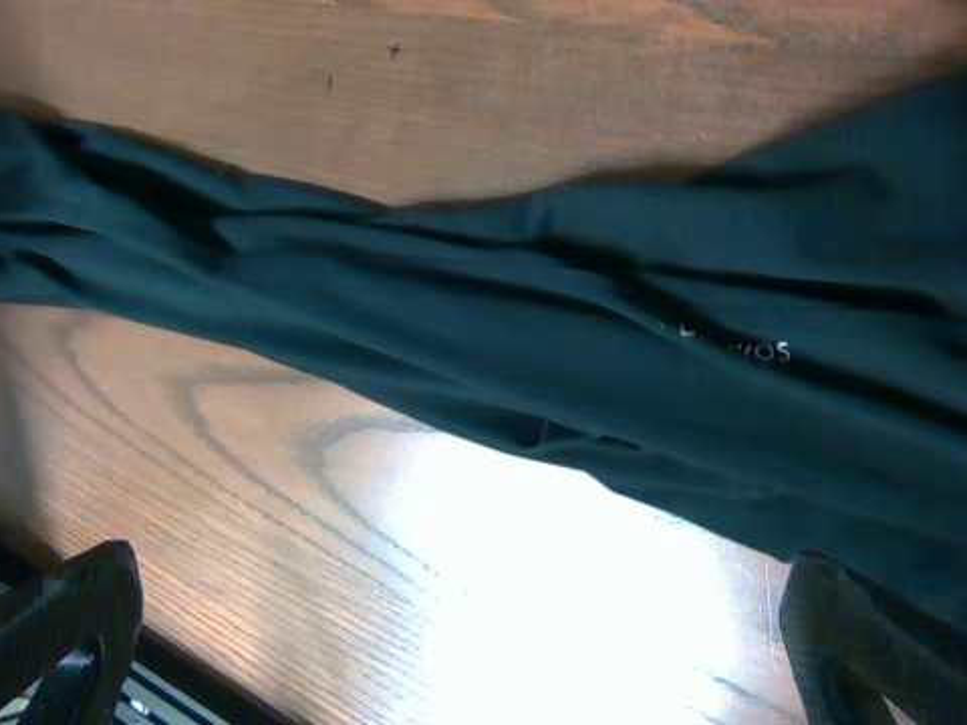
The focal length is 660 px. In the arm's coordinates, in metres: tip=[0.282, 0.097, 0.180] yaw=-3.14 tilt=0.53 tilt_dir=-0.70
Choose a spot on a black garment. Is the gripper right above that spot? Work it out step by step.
Black garment: pixel (792, 339)
Where the gripper would land: (645, 411)
Error right in the picture: about 0.049 m
Error up in the picture: about 0.030 m
Picture right, in the arm's axes = (cos(yaw), sin(yaw)) = (cos(-3.14), sin(-3.14)) = (-1.000, -0.002)
Picture up, in the arm's axes = (-sin(yaw), cos(yaw)) = (0.002, -1.000)
Move = error right * picture right + error up * picture up = 0.049 * (-1.000, -0.002) + 0.030 * (0.002, -1.000) = (-0.049, -0.030) m
New position = tip + move = (0.282, 0.097) + (-0.049, -0.030) = (0.233, 0.067) m
Distance to move = sqrt((-0.049)^2 + (-0.030)^2) = 0.057 m
Lined up (within 0.02 m)? 0.057 >= 0.02, so no
